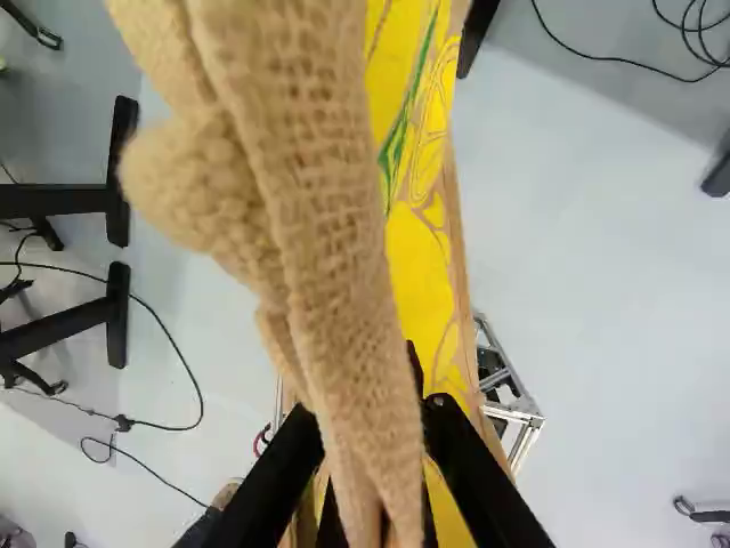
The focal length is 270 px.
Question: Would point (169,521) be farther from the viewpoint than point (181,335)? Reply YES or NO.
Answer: YES

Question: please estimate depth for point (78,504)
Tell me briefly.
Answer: 1784 millimeters, roughly.

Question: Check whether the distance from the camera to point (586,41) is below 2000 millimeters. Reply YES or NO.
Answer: YES

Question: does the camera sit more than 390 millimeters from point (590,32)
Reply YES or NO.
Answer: YES

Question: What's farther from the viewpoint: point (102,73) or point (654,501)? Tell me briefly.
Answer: That would be point (654,501).

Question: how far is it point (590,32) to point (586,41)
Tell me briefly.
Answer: ~24 millimeters

